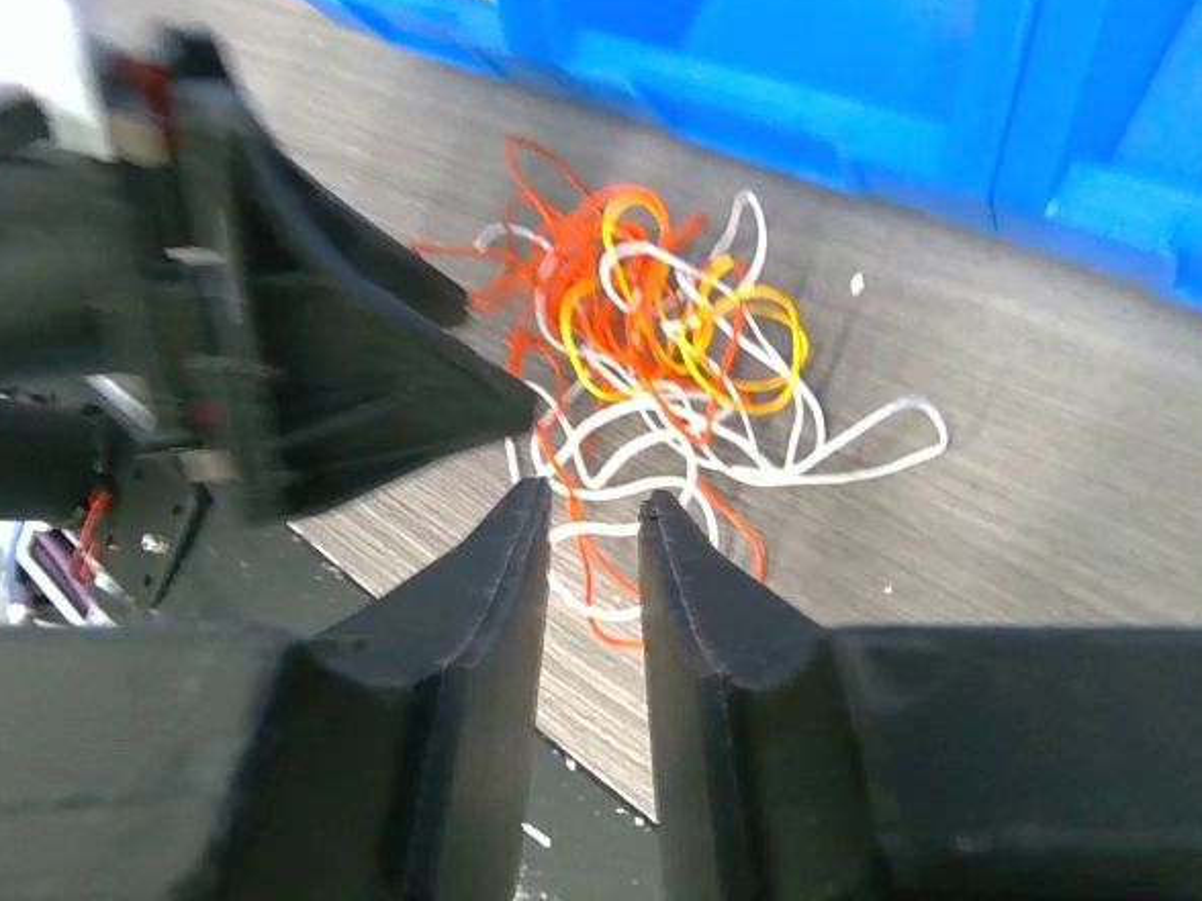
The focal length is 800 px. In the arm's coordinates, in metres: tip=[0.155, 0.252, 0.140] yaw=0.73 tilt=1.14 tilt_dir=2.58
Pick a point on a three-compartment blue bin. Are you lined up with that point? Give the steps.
Three-compartment blue bin: pixel (1041, 82)
Spot straight below the gripper: (796, 530)
Gap right in the picture ≈ 0.081 m
Gap up in the picture ≈ 0.087 m
Picture right, in the arm's axes = (cos(yaw), sin(yaw)) = (cos(0.73), sin(0.73)) = (0.745, 0.667)
Picture up, in the arm's axes = (-sin(yaw), cos(yaw)) = (-0.667, 0.745)
Move = gap right · picture right + gap up · picture up = 0.081 · (0.745, 0.667) + 0.087 · (-0.667, 0.745) = (0.002, 0.119) m
Target = tip + move = (0.155, 0.252) + (0.002, 0.119) = (0.157, 0.371) m
Length of the move = √(0.002² + 0.119²) = 0.119 m
Lined up (within 0.02 m)? 0.119 ≥ 0.02, so no
